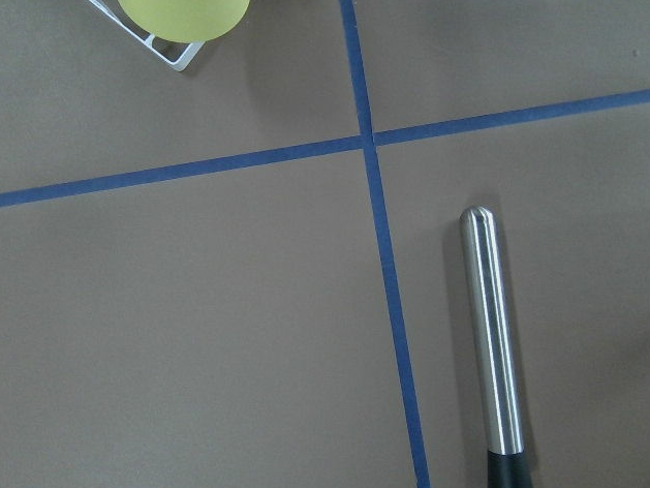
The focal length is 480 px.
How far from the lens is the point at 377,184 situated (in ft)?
1.164

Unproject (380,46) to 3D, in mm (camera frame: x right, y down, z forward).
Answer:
(41, -145, 354)

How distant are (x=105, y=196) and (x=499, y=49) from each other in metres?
0.310

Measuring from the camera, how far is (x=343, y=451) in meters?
0.355

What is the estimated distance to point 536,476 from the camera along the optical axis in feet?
1.167

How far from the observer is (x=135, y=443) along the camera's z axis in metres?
0.355

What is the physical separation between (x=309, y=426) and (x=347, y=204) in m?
0.167

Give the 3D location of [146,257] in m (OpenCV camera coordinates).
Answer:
(-0.132, 0.010, 0.355)

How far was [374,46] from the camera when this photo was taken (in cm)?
35.4

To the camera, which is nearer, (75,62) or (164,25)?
(164,25)

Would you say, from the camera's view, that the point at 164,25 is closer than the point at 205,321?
Yes

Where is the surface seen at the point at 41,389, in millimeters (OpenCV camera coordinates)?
(-210, 108, 355)

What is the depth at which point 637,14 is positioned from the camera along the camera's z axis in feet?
1.163

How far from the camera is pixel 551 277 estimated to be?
35.5 centimetres

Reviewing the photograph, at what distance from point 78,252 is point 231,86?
0.167m

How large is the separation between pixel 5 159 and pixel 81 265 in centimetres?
9.6

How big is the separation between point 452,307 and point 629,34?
0.790 ft

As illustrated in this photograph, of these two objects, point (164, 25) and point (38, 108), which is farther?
point (38, 108)

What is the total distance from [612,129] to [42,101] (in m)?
0.421

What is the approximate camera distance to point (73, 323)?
355 millimetres

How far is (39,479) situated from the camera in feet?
1.165
